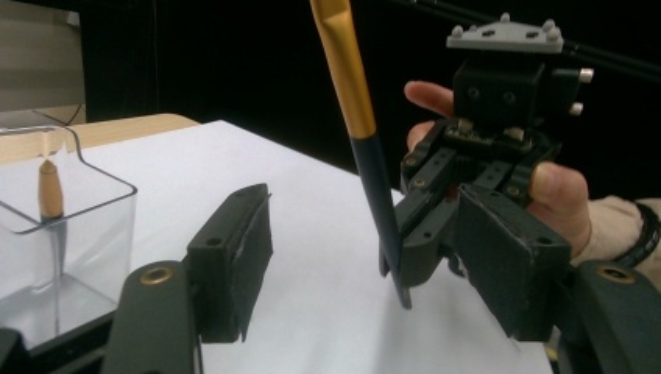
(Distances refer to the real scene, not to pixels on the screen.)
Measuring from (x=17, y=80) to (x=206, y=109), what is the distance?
27.63 inches

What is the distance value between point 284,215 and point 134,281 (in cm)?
30.0

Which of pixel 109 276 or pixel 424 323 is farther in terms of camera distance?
pixel 424 323

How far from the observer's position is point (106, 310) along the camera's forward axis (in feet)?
0.616

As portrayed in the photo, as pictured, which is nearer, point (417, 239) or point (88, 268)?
point (417, 239)

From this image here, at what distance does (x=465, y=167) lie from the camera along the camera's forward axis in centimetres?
19.6

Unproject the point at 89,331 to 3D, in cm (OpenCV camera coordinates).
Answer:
(-4.3, 2.6, 6.0)

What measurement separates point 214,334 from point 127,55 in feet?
4.601

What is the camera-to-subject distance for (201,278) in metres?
0.069

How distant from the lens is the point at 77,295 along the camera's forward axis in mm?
162

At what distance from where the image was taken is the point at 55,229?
0.449 ft

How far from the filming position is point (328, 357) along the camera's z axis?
0.726ft

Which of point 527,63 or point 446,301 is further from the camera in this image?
point 446,301

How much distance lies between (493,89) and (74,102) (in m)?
1.823

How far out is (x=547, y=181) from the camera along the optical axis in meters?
0.166

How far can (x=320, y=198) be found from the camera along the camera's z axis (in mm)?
429

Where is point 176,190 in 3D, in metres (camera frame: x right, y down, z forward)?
(-0.158, 0.004, 0.345)
